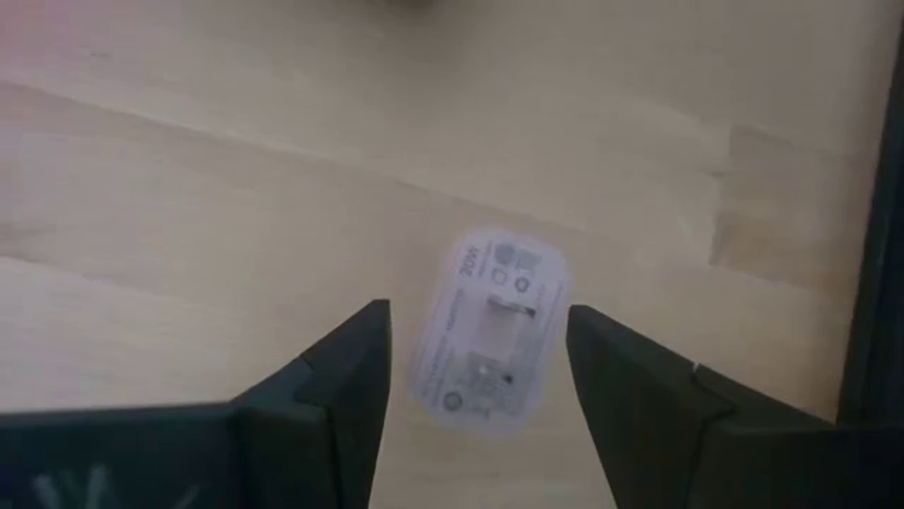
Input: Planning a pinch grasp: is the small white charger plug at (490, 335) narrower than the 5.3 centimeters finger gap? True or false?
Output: true
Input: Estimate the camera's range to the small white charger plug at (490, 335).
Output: ~13.4 centimeters
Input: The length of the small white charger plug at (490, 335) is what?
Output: ~5.6 centimeters
